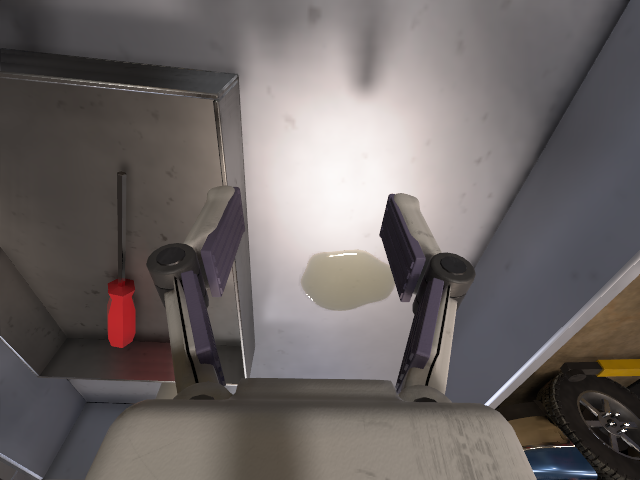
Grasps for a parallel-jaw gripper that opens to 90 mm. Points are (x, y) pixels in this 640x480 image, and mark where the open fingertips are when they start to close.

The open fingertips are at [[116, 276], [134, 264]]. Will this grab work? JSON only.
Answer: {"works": false, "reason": "finger_hits_object"}

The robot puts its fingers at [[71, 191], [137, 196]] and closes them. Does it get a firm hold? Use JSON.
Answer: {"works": false, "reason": "off_balance"}

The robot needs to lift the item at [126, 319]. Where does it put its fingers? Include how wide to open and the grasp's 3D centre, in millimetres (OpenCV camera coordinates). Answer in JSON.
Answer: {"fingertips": [[109, 267], [141, 274]], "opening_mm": 27, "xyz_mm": [-180, 28, 279]}

